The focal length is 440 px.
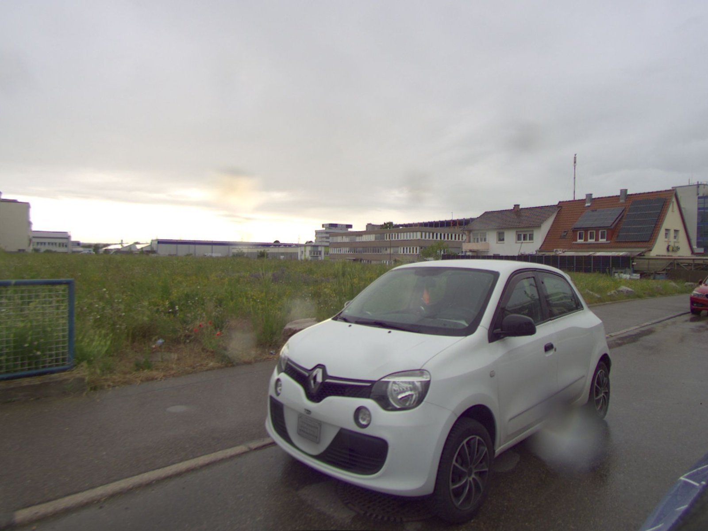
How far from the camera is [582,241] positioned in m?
48.2

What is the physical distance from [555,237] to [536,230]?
232 centimetres

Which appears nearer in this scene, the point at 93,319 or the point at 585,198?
the point at 93,319

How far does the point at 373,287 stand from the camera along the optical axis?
405 cm

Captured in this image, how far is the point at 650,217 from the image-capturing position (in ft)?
145

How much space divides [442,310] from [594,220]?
50078 millimetres

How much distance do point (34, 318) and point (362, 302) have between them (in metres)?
3.74

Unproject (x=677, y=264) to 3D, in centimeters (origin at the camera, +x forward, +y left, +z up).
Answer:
(3777, -2718, 5)

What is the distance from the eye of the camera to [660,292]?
23.0 meters

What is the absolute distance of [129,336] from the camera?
6738 millimetres

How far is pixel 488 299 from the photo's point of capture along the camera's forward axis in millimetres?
3267

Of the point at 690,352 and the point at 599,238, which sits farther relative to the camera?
the point at 599,238

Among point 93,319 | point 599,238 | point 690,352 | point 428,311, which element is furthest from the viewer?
point 599,238

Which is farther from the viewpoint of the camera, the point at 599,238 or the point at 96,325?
the point at 599,238

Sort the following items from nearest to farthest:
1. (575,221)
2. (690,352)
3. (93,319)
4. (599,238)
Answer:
(93,319) < (690,352) < (599,238) < (575,221)

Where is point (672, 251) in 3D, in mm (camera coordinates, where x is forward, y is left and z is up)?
(43981, -31202, 1322)

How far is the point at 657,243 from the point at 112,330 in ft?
157

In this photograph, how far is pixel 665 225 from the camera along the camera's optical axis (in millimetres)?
43125

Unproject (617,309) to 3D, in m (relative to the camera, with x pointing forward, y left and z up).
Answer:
(14.69, -8.61, -1.37)

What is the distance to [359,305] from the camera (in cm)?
404

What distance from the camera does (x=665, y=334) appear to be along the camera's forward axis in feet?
32.9

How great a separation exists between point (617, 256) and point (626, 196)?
32.6ft

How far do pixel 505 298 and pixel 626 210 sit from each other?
51.4 m
